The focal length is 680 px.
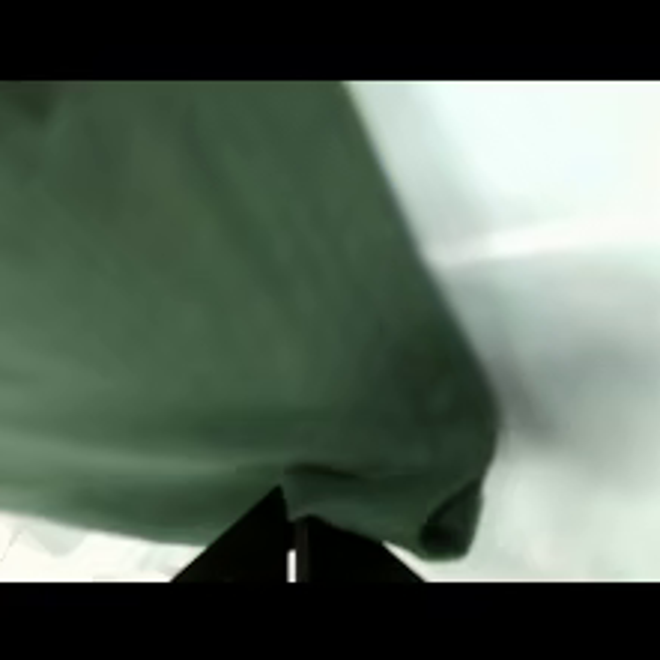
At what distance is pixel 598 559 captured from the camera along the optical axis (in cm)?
16.6

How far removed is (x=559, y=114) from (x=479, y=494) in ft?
0.304

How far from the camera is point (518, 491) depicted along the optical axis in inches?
6.45

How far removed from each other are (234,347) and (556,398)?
7.3cm

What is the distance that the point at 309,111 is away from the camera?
125mm

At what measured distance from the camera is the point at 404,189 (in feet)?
0.417

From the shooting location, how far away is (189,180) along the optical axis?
0.468 feet

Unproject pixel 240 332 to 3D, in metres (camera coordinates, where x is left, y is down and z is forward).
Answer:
(0.021, 0.001, 0.161)

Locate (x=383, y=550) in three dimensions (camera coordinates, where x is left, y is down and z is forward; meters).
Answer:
(-0.011, 0.047, 0.143)

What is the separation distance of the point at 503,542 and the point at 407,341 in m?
0.066

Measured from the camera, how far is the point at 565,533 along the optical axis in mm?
165

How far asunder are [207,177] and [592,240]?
0.243ft

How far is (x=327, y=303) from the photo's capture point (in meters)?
0.149

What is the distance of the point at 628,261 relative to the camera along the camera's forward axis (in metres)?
0.119

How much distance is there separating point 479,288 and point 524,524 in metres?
0.069

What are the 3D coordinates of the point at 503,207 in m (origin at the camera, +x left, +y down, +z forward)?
(-0.030, -0.021, 0.122)

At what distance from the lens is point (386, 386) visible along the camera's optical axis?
15.6 centimetres

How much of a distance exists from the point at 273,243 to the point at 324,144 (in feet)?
0.083
